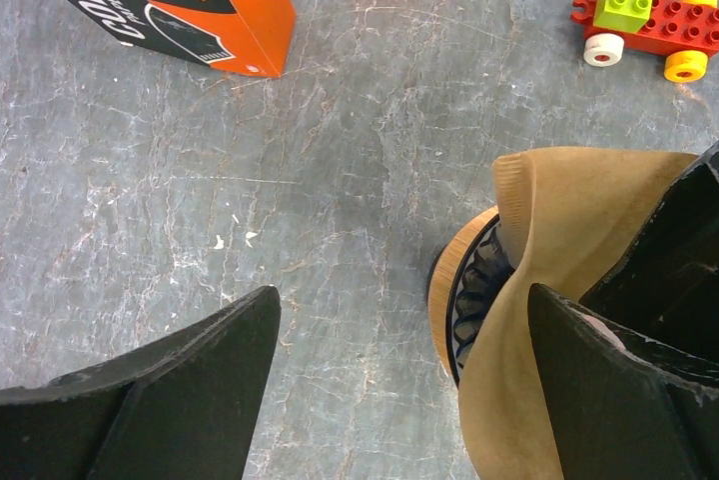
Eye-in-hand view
Is the brown paper coffee filter at (578, 194) left or right of the gripper, and by how much in centimeters? Number only. Positive means right.
6.3
Along the gripper's pointing direction, how far is the fingertip plane from the brown paper coffee filter at (578, 194) in centimeters? Number only.
2.9
